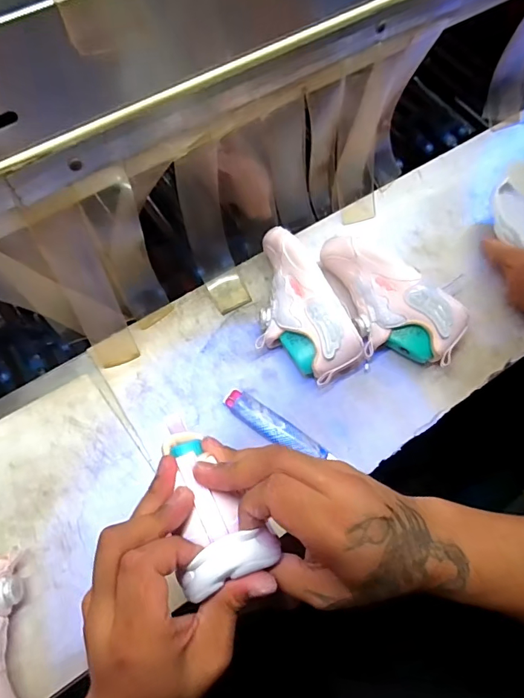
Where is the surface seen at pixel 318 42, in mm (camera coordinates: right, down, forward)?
(49, -264, 414)

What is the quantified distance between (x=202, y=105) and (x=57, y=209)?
14.7cm

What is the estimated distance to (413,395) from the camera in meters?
0.52

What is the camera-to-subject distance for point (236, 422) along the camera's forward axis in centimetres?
50.9

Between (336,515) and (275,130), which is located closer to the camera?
(336,515)

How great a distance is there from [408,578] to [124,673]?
167 mm

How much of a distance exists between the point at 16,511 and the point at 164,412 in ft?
0.58

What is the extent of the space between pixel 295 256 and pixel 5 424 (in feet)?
1.20

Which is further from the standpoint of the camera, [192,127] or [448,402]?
[448,402]

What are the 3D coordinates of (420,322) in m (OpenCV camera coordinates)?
(0.172, -0.029, 0.502)

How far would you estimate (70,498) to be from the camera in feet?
1.54

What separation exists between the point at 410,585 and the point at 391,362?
29.6 centimetres

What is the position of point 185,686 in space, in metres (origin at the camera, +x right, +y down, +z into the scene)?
(-0.044, 0.194, 0.256)

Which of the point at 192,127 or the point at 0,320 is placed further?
the point at 0,320

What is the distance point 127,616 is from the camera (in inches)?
9.39

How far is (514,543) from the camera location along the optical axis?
295mm

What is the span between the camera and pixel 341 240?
0.53 metres

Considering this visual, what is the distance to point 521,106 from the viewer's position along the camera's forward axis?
2.266 feet

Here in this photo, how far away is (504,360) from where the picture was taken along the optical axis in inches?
20.95

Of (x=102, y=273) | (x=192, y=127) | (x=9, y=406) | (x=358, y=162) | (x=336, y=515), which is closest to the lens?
(x=336, y=515)

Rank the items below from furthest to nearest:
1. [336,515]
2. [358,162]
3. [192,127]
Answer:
[358,162] → [192,127] → [336,515]

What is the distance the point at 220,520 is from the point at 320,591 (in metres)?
0.08

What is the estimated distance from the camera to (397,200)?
0.63 metres
